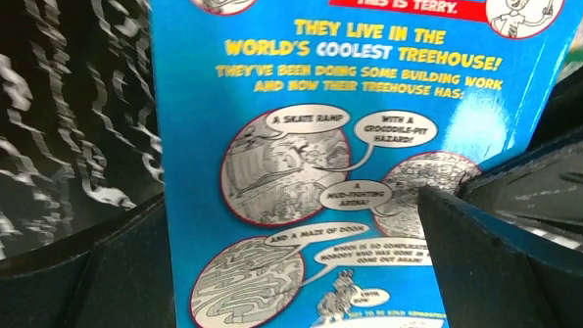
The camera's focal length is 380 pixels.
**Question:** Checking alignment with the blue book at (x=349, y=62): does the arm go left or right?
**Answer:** Right.

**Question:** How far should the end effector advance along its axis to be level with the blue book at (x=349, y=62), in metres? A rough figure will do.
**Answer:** 0.01 m.

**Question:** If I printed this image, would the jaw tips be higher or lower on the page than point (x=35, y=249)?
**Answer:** Higher.

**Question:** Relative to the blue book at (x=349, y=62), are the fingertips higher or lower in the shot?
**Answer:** Lower.

